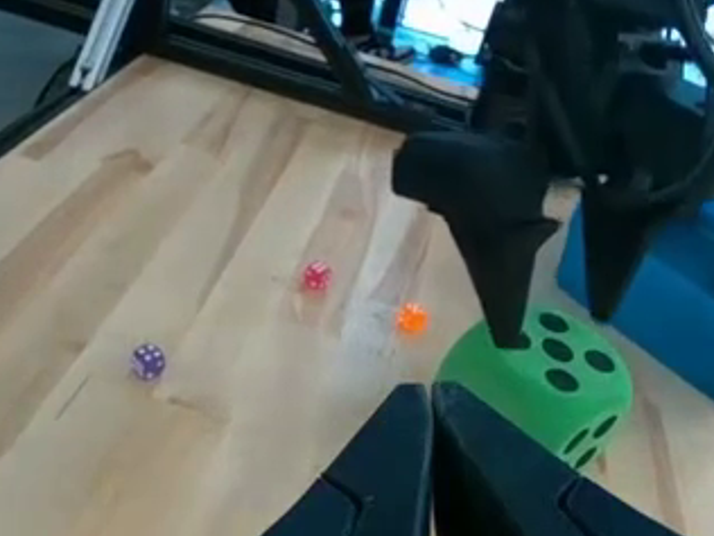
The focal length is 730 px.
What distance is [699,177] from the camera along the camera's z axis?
0.972 feet

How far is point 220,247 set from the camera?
1.687 ft

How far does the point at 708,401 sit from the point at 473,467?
49.2 centimetres

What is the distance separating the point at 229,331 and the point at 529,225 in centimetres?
21.3

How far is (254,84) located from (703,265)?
0.466m

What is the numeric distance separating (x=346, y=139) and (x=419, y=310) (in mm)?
262

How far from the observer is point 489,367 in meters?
0.367

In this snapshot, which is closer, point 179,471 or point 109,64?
point 179,471

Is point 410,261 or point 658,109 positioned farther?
point 410,261

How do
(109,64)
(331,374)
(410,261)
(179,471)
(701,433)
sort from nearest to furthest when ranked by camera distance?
(179,471)
(331,374)
(701,433)
(410,261)
(109,64)

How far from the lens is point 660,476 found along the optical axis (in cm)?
43.5

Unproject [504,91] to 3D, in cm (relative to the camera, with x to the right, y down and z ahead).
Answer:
(14.1, -16.7, 70.3)

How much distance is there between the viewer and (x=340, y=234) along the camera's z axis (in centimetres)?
56.7

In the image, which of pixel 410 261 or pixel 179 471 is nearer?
pixel 179 471

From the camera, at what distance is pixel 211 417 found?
0.391 meters

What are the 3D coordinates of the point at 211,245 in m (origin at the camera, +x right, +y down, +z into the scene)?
(-0.100, -0.015, 0.514)

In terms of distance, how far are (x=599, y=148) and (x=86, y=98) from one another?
0.478 m

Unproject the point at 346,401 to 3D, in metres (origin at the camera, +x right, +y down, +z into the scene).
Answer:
(-0.006, 0.077, 0.425)

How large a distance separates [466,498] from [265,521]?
0.288m

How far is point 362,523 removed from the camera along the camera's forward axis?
2.53 inches

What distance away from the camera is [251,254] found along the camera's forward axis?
51.8 centimetres

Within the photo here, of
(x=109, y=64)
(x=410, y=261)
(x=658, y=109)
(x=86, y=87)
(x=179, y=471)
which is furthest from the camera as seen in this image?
(x=109, y=64)

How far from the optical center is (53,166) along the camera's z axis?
0.547 m
